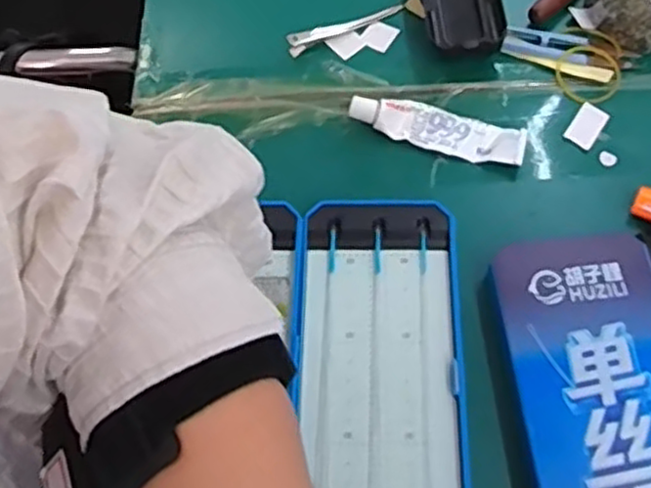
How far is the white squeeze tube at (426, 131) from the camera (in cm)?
44.9
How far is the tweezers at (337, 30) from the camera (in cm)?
49.7
